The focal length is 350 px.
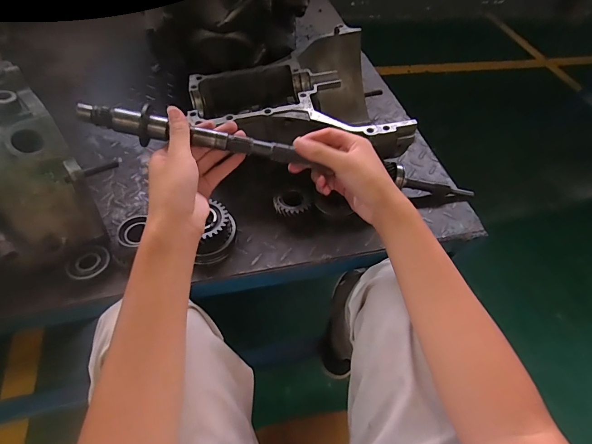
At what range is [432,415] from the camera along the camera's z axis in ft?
1.130

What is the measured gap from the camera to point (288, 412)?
0.960 meters

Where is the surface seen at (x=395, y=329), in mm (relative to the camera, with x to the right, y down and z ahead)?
(105, 113, 368)

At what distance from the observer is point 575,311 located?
127.5cm

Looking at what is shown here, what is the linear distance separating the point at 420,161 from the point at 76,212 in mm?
525

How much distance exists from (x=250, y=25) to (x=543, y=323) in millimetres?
1388

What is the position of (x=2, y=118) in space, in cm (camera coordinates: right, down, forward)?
(-33.8, -12.0, 40.2)

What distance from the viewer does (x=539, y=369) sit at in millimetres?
1267

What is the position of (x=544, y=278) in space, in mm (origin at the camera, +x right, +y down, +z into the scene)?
(914, 207, 1282)

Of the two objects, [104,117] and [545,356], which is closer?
[104,117]

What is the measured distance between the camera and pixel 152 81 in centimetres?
71.4

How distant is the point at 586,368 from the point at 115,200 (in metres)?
1.574

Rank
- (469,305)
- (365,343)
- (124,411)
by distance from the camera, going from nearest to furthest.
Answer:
1. (124,411)
2. (469,305)
3. (365,343)

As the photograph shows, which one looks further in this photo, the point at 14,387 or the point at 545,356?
the point at 545,356

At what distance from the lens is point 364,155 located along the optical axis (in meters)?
0.384

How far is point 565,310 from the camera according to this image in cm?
127.7

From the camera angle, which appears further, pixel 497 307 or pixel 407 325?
pixel 497 307

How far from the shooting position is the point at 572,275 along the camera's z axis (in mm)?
1305

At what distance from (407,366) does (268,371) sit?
727 millimetres

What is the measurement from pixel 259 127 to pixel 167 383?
34.3cm

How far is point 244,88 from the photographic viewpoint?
569 millimetres

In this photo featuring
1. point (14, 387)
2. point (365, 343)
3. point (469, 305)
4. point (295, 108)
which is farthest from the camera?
point (14, 387)

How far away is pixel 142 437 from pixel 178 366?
57 mm
